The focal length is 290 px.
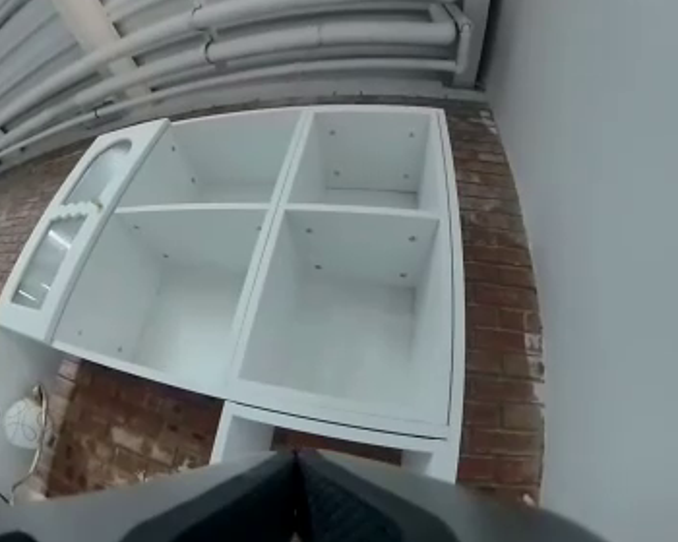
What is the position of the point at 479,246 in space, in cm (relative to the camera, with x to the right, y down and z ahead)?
(39.6, -7.3, 80.7)

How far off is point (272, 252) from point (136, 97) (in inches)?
62.29

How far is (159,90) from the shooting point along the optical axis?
129.5 centimetres

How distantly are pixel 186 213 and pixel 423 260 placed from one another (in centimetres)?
47.6

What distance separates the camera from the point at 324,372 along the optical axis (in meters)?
0.59

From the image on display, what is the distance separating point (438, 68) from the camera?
1.07m

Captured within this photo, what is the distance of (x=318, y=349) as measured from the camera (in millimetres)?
616

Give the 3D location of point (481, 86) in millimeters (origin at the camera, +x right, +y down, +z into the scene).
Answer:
(684, -879, 1251)

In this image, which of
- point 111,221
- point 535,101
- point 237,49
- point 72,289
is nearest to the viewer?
point 72,289

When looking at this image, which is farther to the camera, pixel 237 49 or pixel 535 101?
pixel 237 49

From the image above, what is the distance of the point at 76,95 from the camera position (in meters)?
1.17

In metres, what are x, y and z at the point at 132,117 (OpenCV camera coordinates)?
(-1.195, -0.971, 1.425)

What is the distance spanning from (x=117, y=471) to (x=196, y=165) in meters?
0.92

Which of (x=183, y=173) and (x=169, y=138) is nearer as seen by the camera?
(x=169, y=138)

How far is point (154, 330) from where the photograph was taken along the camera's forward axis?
25.99 inches

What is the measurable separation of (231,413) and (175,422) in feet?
1.38

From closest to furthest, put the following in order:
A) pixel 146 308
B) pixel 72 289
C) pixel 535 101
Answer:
pixel 72 289, pixel 146 308, pixel 535 101

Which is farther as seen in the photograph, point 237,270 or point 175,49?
point 175,49

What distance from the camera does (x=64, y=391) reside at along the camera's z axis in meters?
0.64

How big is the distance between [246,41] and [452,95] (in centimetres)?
90.7

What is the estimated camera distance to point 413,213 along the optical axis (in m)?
0.47

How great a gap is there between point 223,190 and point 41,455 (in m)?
1.06

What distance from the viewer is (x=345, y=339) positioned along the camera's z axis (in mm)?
624
